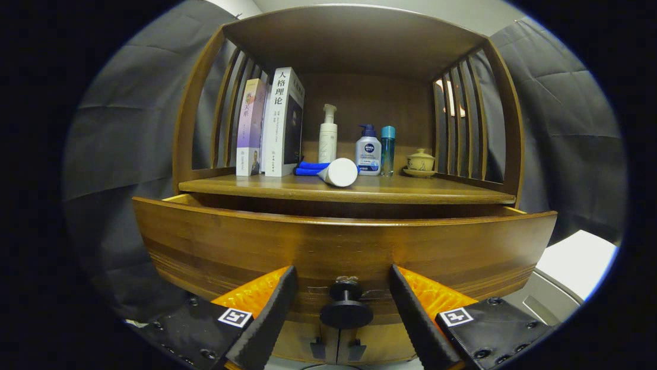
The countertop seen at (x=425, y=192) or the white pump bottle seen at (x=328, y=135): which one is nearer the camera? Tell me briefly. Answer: I'd say the countertop.
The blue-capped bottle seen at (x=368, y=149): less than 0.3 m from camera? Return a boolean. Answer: False
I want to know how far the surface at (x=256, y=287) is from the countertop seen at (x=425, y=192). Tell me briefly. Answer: I'd say 0.225 m.
